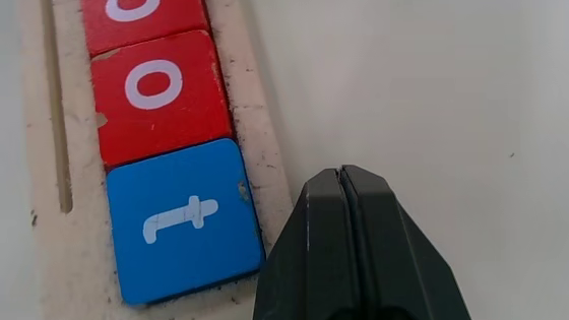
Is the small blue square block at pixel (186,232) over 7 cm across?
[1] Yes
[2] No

2

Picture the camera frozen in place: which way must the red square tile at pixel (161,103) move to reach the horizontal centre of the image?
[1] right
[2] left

1

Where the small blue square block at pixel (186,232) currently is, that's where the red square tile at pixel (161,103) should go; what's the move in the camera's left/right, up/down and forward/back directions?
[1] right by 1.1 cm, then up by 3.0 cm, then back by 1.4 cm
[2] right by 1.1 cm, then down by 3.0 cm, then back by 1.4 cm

2

